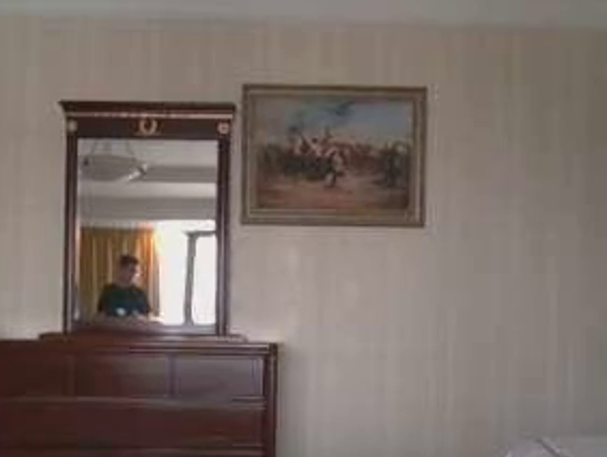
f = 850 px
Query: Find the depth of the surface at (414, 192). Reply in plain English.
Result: Estimated at 3.76 m.
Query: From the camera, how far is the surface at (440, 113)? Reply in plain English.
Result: It's 3.81 m away.
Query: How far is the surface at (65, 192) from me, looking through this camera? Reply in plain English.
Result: Close to 3.71 m.
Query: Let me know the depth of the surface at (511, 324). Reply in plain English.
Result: Estimated at 3.70 m.
